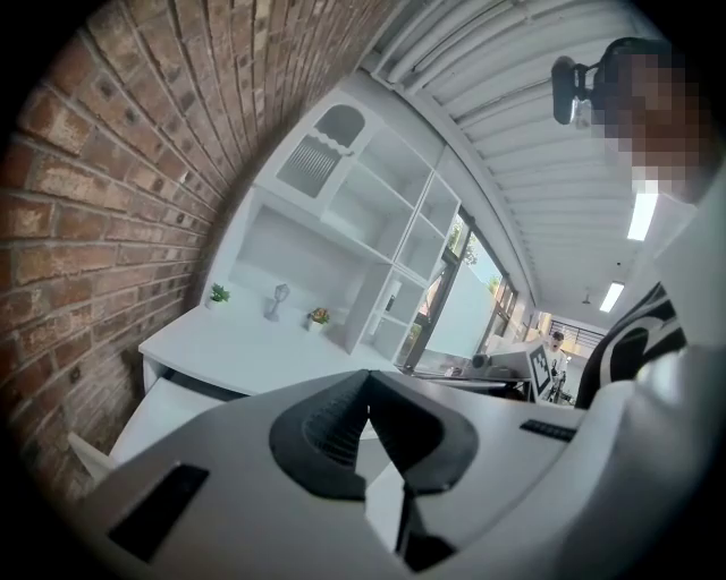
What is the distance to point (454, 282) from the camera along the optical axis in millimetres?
2011

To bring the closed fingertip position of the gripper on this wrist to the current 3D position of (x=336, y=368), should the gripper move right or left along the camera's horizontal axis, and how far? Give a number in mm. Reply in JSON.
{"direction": "left", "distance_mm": 118}

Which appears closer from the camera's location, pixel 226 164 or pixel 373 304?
pixel 226 164

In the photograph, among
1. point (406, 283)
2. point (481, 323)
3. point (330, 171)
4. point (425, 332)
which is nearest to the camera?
point (330, 171)

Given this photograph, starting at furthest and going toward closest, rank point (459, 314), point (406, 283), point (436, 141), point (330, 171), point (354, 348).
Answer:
point (459, 314) → point (436, 141) → point (406, 283) → point (354, 348) → point (330, 171)

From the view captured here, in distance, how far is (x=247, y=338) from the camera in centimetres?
50.7

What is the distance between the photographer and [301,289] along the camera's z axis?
3.080 feet

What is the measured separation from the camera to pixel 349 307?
1100mm

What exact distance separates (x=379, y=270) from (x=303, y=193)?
523 millimetres

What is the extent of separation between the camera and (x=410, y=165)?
2.904 feet

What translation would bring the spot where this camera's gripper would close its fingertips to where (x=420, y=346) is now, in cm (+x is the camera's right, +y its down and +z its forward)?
(65.1, 63.3, 182.2)

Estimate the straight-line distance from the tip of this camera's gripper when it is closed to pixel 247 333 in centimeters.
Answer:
61.1

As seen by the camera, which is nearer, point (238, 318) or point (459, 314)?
point (238, 318)

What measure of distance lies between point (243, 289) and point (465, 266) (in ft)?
7.800

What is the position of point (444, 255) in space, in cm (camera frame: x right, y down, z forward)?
(90.0, -38.1, 182.8)

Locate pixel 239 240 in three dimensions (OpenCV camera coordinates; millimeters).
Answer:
(-574, -222, 669)

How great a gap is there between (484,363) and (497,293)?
3558 millimetres

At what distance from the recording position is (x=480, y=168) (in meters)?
1.388

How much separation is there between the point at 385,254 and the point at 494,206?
1924 millimetres

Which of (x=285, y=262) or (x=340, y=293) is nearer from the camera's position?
(x=285, y=262)

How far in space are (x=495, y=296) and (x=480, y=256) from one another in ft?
3.493

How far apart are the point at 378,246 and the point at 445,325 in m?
1.652

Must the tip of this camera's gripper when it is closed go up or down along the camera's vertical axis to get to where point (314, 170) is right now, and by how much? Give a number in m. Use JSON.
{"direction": "up", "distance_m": 0.528}

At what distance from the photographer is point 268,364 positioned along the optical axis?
0.438 m

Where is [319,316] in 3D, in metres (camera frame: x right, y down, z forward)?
(-0.239, 0.146, 0.870)

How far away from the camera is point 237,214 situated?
0.512 metres

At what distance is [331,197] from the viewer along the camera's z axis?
2.063ft
